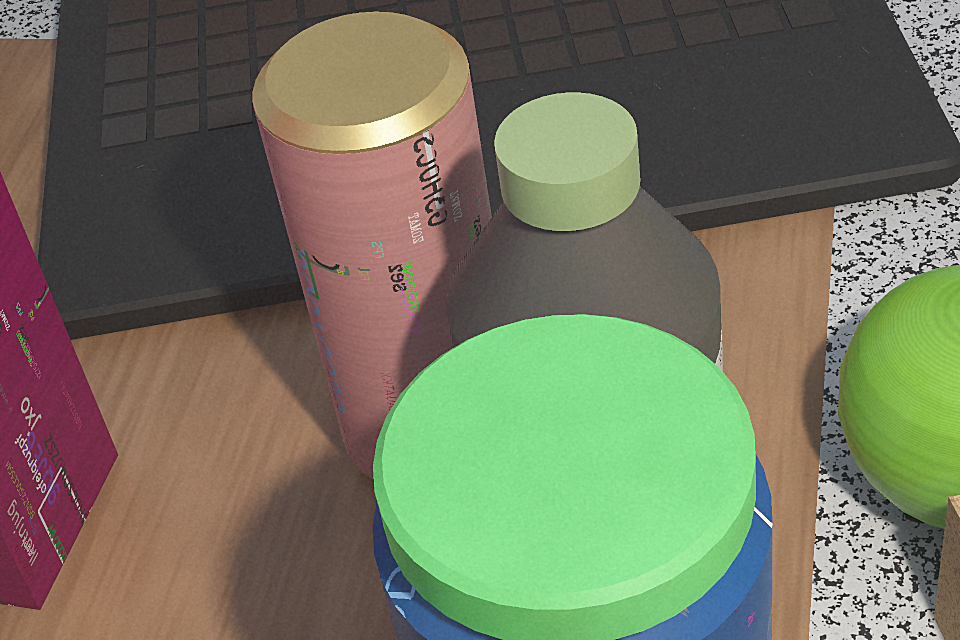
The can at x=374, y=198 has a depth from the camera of 40.4 centimeters.
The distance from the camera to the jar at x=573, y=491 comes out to 30.3 centimeters.
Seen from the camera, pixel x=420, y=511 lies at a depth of 30.4 centimeters.
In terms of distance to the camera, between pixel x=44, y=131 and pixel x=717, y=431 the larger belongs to pixel x=44, y=131.
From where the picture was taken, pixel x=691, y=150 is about 56.0 centimeters away.
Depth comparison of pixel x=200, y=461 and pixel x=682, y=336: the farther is pixel x=200, y=461.
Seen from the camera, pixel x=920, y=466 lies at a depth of 42.2 centimeters.
